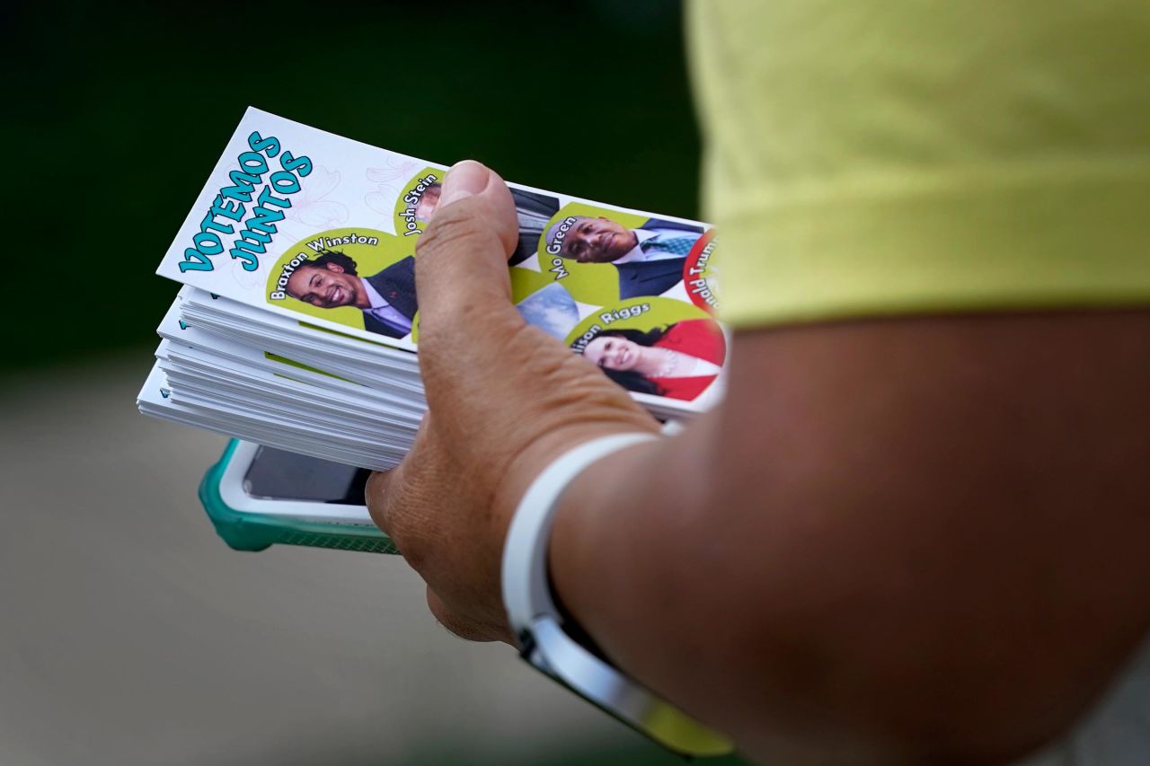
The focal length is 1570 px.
**Question:** Would the stack of flyer go between two walls 0.17 m apart?
[A] No [B] Yes
**Answer:** B

**Question:** Which is nearer to the camera, would you say: the smartwatch or the stack of flyer?
[A] the smartwatch [B] the stack of flyer
**Answer:** A

